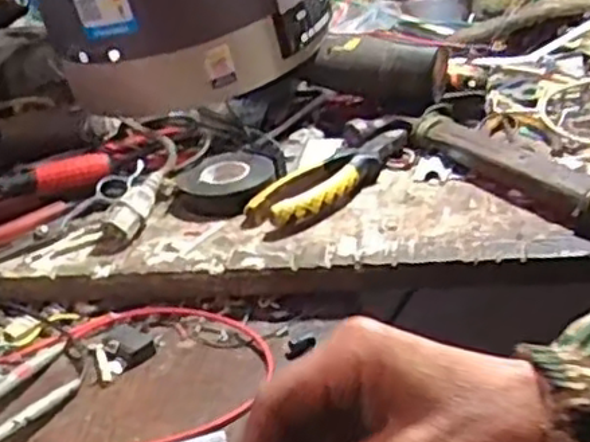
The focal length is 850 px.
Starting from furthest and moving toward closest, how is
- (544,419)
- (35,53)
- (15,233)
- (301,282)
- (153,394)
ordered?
(35,53)
(15,233)
(301,282)
(153,394)
(544,419)

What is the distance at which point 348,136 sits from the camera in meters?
0.70

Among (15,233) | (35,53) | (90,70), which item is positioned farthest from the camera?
(35,53)

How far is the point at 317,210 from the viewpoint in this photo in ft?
1.96

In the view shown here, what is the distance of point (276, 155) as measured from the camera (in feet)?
2.18

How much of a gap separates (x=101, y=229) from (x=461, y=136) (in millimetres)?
279

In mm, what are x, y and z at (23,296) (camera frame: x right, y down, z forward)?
(-188, 52, 577)

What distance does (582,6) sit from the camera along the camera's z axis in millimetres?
841

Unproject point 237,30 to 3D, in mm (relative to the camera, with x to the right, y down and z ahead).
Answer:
(-45, -145, 655)

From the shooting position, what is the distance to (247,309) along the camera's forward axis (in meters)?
0.56

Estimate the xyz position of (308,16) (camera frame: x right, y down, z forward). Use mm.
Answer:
(10, -164, 692)

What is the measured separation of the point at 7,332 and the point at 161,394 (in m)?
0.13

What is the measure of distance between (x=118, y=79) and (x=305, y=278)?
0.26m

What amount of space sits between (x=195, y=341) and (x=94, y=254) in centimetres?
10.6

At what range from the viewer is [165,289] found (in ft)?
1.85

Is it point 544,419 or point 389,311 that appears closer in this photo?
point 544,419

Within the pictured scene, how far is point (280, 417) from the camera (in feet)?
1.10

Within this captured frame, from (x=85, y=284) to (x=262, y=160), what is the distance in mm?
174

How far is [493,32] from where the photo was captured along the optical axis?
851 millimetres

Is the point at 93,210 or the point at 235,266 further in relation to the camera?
the point at 93,210

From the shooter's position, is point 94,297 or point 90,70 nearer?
point 94,297

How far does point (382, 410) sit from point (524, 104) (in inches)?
18.66

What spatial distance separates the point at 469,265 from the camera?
1.753ft
